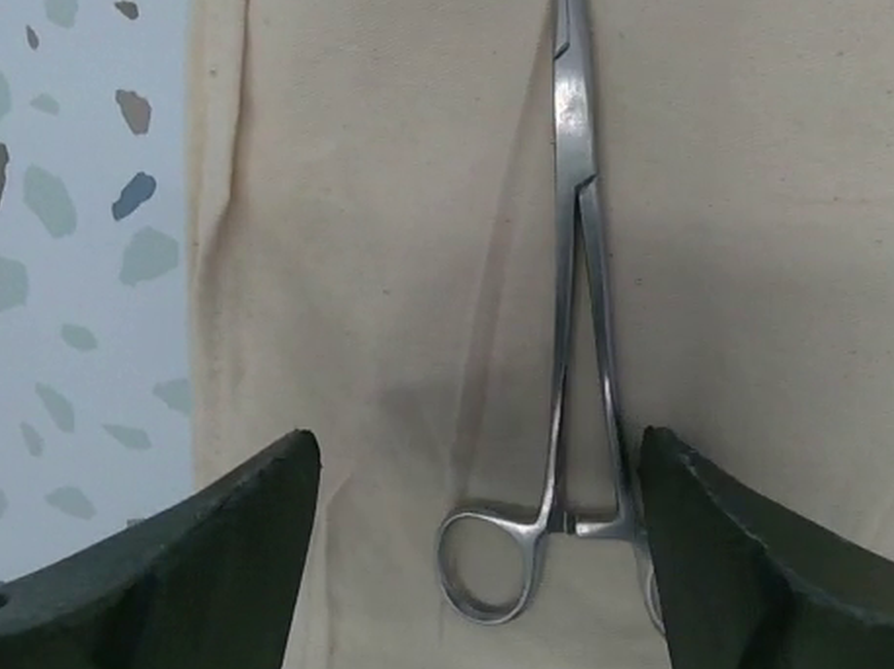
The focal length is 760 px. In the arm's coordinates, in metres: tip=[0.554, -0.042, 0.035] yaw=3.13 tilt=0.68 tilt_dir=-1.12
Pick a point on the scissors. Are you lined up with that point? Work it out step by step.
Scissors: at (531, 527)
Where the gripper would land, going straight down: (502, 419)
Gap right in the picture ≈ 0.007 m
Gap up in the picture ≈ -0.024 m
Picture right, in the arm's axes = (cos(yaw), sin(yaw)) = (cos(3.13), sin(3.13)) = (-1.000, 0.012)
Picture up, in the arm's axes = (-sin(yaw), cos(yaw)) = (-0.012, -1.000)
Move = gap right × picture right + gap up × picture up = 0.007 × (-1.000, 0.012) + (-0.024) × (-0.012, -1.000) = (-0.007, 0.024) m
New position = tip + move = (0.554, -0.042) + (-0.007, 0.024) = (0.547, -0.018) m
Length of the move = √((-0.007)² + 0.024²) = 0.025 m
Lined up (within 0.02 m)? 0.025 ≥ 0.02, so no
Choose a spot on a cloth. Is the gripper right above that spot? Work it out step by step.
Cloth: at (869, 43)
Where the gripper would land, going straight down: (502, 419)
Gap right in the picture ≈ 0.063 m
Gap up in the picture ≈ 0.073 m
Picture right, in the arm's axes = (cos(yaw), sin(yaw)) = (cos(3.13), sin(3.13)) = (-1.000, 0.012)
Picture up, in the arm's axes = (-sin(yaw), cos(yaw)) = (-0.012, -1.000)
Move = gap right × picture right + gap up × picture up = 0.063 × (-1.000, 0.012) + 0.073 × (-0.012, -1.000) = (-0.064, -0.072) m
New position = tip + move = (0.554, -0.042) + (-0.064, -0.072) = (0.490, -0.114) m
Length of the move = √((-0.064)² + (-0.072)²) = 0.096 m
Lined up (within 0.02 m)? 0.096 ≥ 0.02, so no
